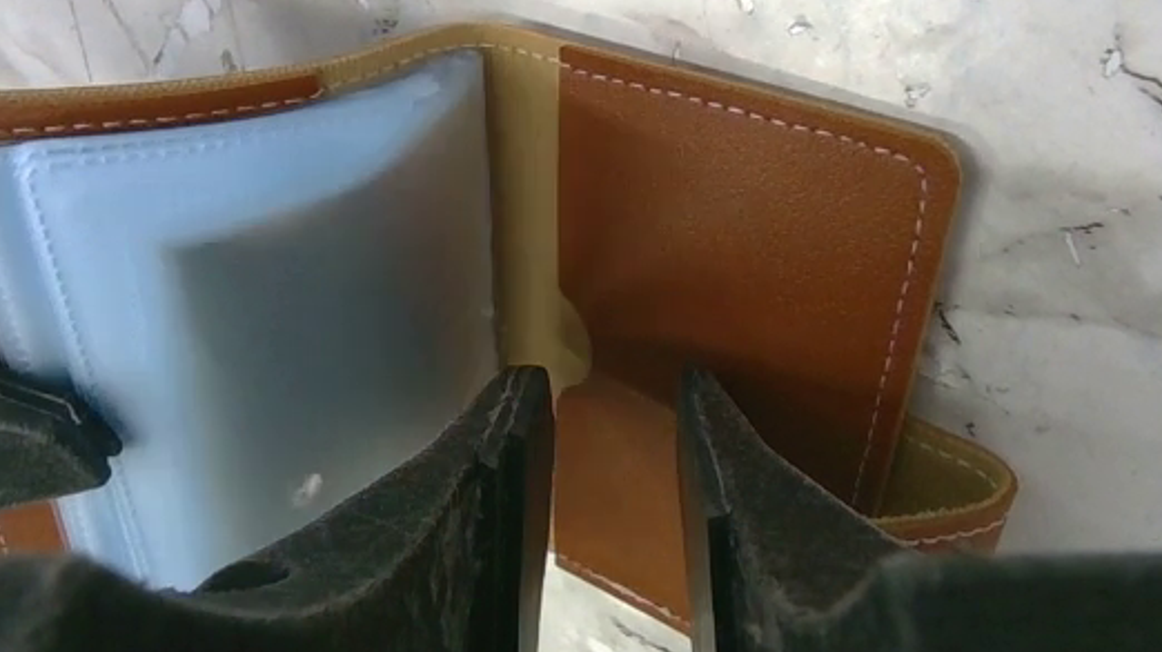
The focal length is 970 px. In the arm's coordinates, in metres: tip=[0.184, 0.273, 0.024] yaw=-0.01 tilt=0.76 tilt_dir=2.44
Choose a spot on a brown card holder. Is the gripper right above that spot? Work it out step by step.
Brown card holder: at (722, 210)
Spot straight below the gripper: (634, 374)
Offset right in the picture: about 0.016 m
Offset up in the picture: about 0.030 m
Picture right, in the arm's axes = (cos(yaw), sin(yaw)) = (cos(-0.01), sin(-0.01)) = (1.000, -0.010)
Picture up, in the arm's axes = (-sin(yaw), cos(yaw)) = (0.010, 1.000)
Move = offset right * picture right + offset up * picture up = 0.016 * (1.000, -0.010) + 0.030 * (0.010, 1.000) = (0.016, 0.030) m
New position = tip + move = (0.184, 0.273) + (0.016, 0.030) = (0.200, 0.303) m
Length of the move = sqrt(0.016^2 + 0.030^2) = 0.034 m
Lined up (within 0.02 m)? 0.034 >= 0.02, so no
